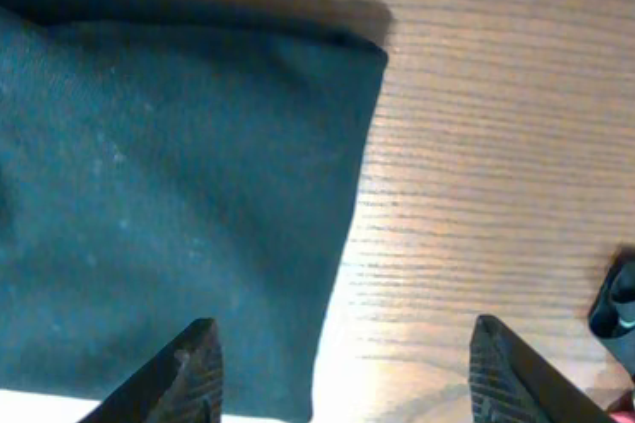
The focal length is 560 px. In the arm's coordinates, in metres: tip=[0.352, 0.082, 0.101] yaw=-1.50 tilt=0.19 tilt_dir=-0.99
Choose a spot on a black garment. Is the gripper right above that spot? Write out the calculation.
Black garment: pixel (81, 176)
Spot straight below the gripper: (295, 164)
Offset right in the picture ≈ -0.069 m
Offset up in the picture ≈ 0.001 m
Picture right, in the arm's axes = (cos(yaw), sin(yaw)) = (cos(-1.50), sin(-1.50)) = (0.071, -0.997)
Picture up, in the arm's axes = (-sin(yaw), cos(yaw)) = (0.997, 0.071)
Move = offset right × picture right + offset up × picture up = -0.069 × (0.071, -0.997) + 0.001 × (0.997, 0.071) = (-0.004, 0.069) m
Target = tip + move = (0.352, 0.082) + (-0.004, 0.069) = (0.348, 0.151) m
Distance to move = √((-0.004)² + 0.069²) = 0.069 m
Lined up (within 0.02 m)? 0.069 ≥ 0.02, so no
